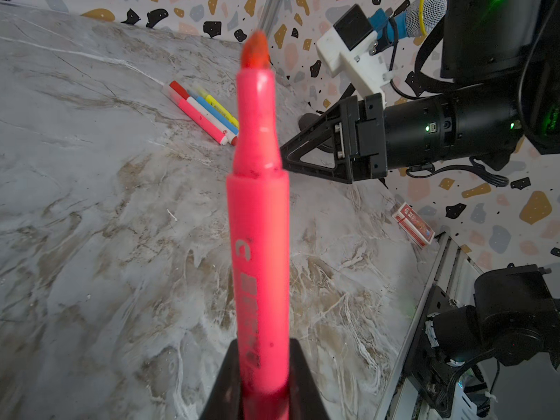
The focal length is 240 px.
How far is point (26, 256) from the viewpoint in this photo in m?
0.19

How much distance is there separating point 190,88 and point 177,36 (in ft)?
0.62

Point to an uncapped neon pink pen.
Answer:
[258, 237]

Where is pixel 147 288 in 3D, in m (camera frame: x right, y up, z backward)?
(-0.129, -0.072, -0.220)

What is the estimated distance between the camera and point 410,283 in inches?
16.78

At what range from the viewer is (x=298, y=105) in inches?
24.36

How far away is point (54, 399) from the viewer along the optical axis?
0.15 metres

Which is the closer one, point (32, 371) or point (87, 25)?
point (32, 371)

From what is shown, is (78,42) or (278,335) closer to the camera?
(278,335)

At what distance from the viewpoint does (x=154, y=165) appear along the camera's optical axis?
0.30 metres

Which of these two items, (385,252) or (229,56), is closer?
(385,252)

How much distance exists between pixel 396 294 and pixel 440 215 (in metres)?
0.32

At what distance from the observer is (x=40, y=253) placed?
7.65 inches

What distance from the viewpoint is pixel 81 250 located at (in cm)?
21.0

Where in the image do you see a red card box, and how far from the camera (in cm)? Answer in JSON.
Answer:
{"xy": [413, 224], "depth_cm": 51.6}

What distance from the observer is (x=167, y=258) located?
24.5 centimetres

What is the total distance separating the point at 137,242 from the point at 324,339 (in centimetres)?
23.7

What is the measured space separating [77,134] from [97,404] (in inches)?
10.57

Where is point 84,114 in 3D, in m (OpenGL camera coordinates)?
(-0.251, 0.114, -0.294)
